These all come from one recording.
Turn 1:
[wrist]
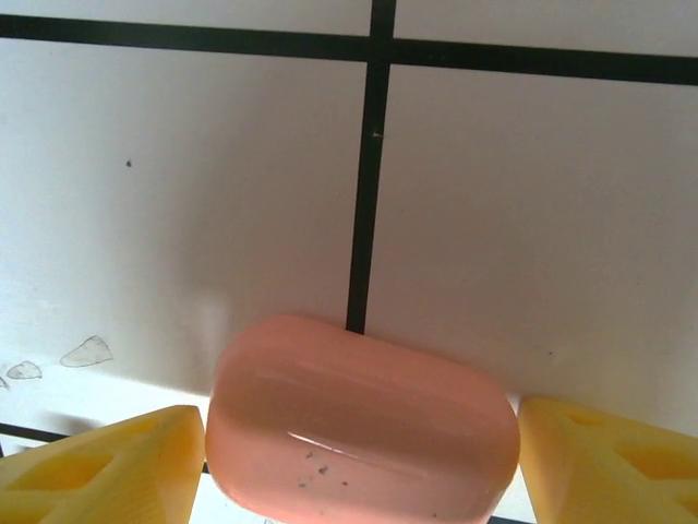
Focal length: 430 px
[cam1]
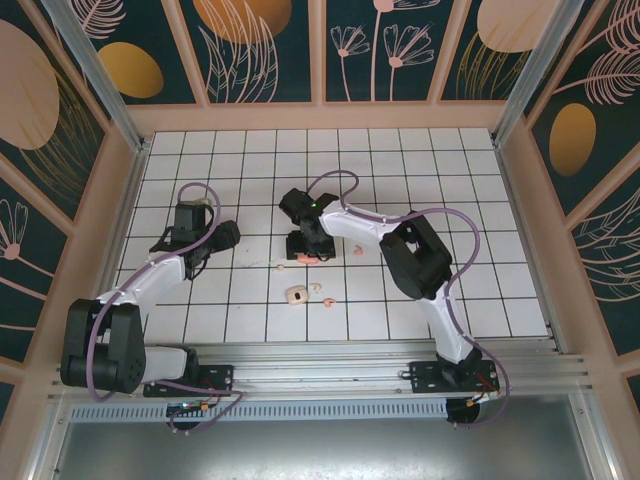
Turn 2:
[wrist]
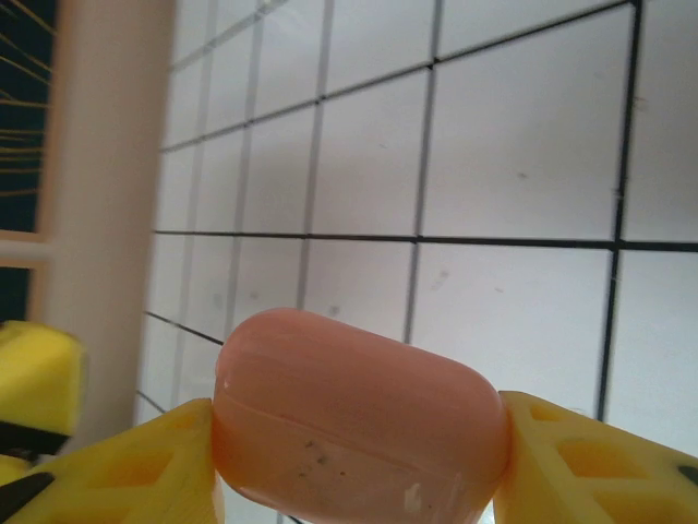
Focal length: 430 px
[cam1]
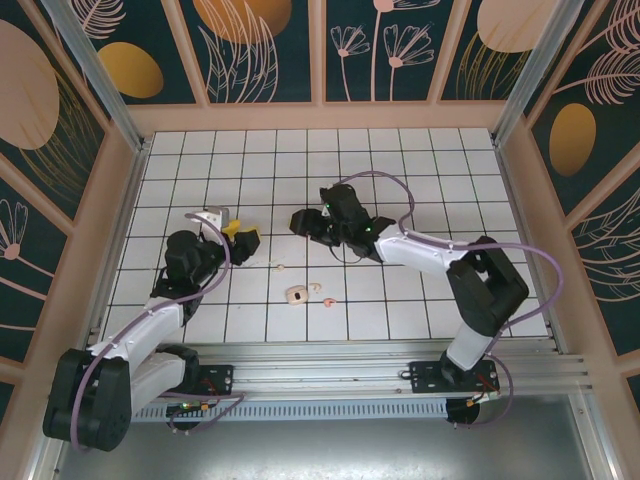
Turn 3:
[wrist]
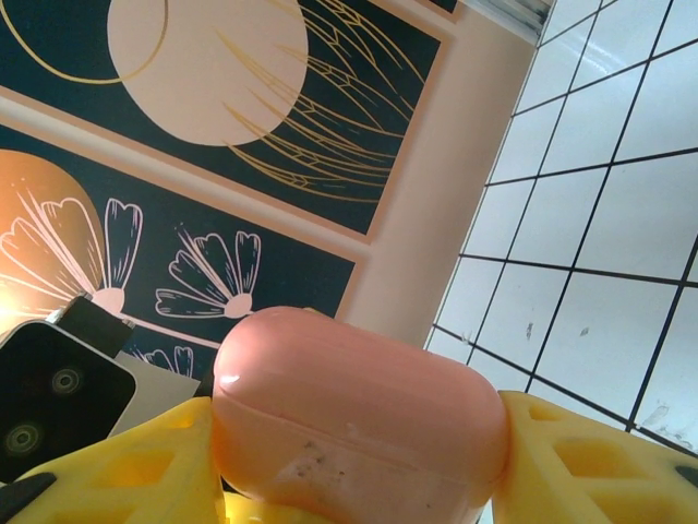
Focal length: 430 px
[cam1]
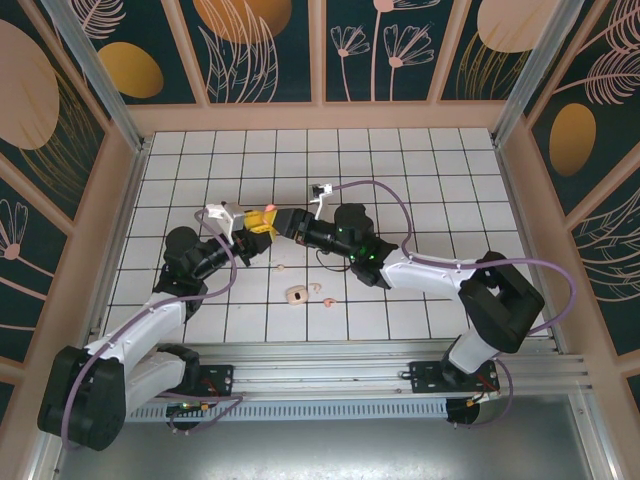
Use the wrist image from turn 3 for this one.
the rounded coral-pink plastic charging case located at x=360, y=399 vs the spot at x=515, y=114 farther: The spot at x=515, y=114.
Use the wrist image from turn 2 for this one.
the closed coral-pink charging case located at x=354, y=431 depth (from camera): 0.08 m.
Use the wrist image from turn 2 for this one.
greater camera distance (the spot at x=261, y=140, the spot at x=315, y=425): The spot at x=261, y=140.
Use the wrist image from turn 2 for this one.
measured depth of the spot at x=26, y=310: 0.51 m.
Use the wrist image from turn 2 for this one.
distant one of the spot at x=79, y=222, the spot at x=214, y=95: The spot at x=79, y=222.
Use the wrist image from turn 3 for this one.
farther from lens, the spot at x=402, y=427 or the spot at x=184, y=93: The spot at x=184, y=93.
